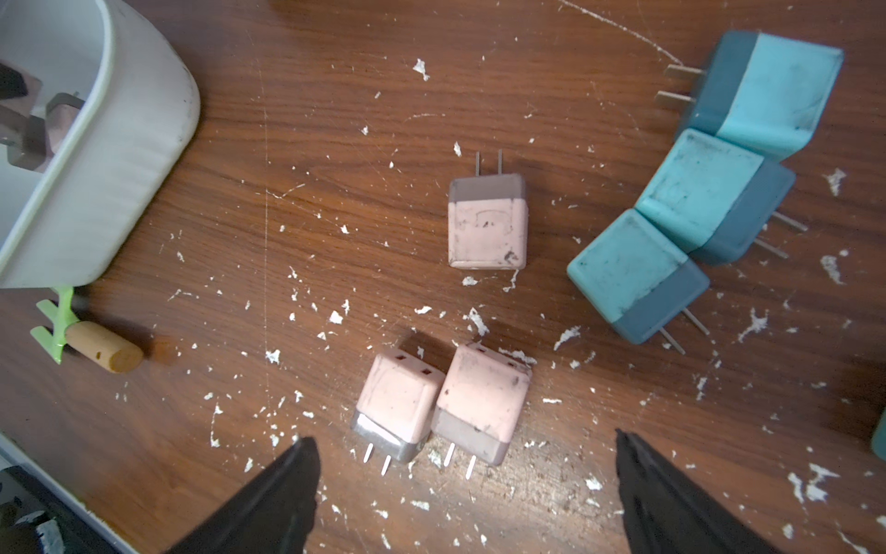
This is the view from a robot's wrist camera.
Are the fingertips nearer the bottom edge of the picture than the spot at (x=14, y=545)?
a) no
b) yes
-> a) no
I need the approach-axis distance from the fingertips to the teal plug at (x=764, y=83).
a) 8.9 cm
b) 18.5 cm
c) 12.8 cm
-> a) 8.9 cm
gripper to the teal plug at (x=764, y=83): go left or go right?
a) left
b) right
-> b) right
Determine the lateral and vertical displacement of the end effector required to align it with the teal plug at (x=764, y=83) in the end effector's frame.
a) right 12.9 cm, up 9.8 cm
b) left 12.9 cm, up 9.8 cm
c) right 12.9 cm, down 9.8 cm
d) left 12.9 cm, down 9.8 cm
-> a) right 12.9 cm, up 9.8 cm
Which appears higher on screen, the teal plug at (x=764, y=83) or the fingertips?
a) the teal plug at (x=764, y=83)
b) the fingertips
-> a) the teal plug at (x=764, y=83)
